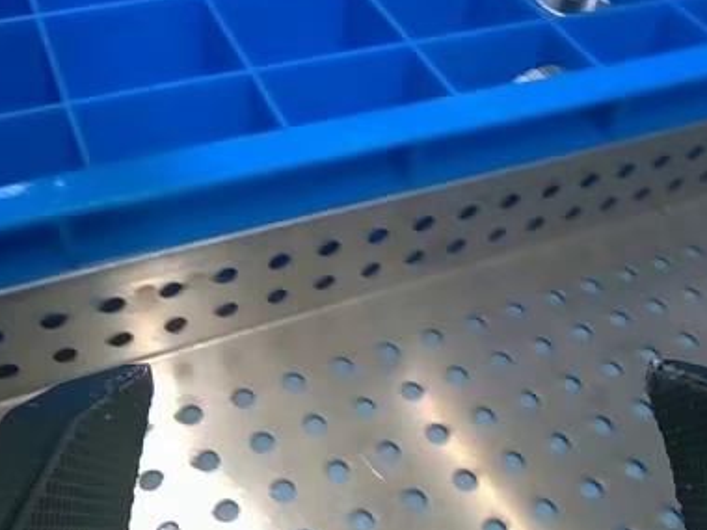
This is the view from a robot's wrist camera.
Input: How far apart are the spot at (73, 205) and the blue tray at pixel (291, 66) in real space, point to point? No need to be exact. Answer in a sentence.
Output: The spot at (73, 205) and the blue tray at pixel (291, 66) are 102 millimetres apart.
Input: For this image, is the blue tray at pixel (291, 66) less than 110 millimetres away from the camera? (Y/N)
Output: N.
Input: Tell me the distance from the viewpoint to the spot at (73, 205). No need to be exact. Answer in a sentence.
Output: The spot at (73, 205) has a depth from the camera of 169 millimetres.
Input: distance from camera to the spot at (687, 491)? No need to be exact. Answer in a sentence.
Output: The z-distance from the camera to the spot at (687, 491) is 94 millimetres.
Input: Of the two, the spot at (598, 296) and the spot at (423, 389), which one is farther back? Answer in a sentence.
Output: Ranking the spot at (598, 296) and the spot at (423, 389) by depth, the farther comes out as the spot at (598, 296).
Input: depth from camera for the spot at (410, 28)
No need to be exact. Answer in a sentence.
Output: From the look of it, the spot at (410, 28) is 320 millimetres from the camera.
